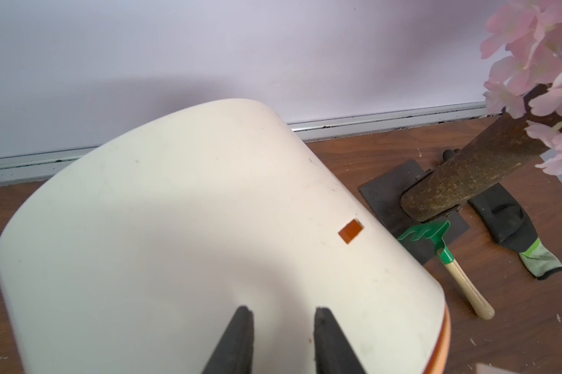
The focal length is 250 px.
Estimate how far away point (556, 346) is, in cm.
37.5
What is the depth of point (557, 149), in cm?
19.3
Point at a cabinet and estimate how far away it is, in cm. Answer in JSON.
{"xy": [172, 216], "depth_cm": 12.5}
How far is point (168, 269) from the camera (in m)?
0.113
